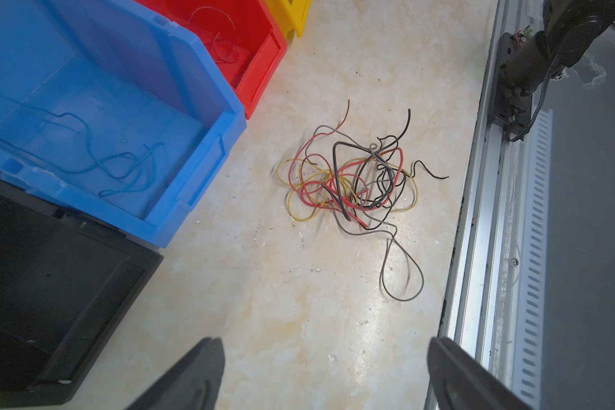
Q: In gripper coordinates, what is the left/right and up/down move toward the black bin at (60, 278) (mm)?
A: left: 241 mm / down: 67 mm
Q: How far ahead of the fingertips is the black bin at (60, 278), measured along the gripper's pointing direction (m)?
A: about 0.110 m
